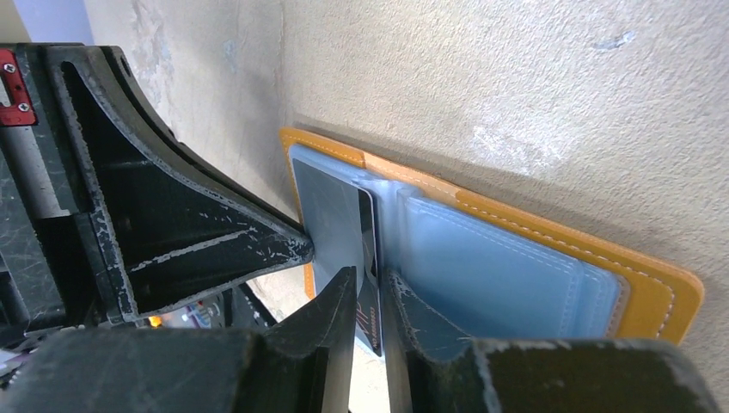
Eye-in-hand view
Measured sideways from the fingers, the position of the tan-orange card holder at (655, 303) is sixty-four millimetres to the right.
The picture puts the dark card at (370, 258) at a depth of one hundred forty-seven millimetres.
